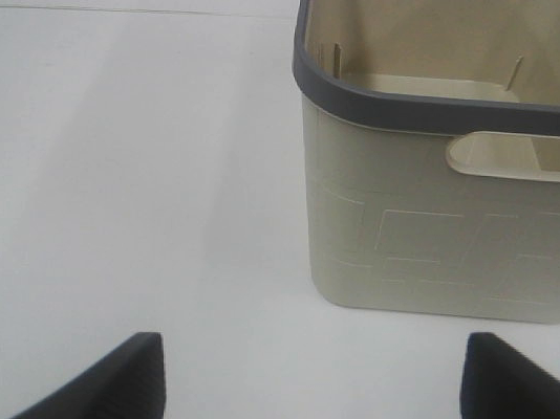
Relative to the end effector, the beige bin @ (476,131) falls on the right.
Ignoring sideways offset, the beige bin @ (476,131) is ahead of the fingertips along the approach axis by 14.5 centimetres.
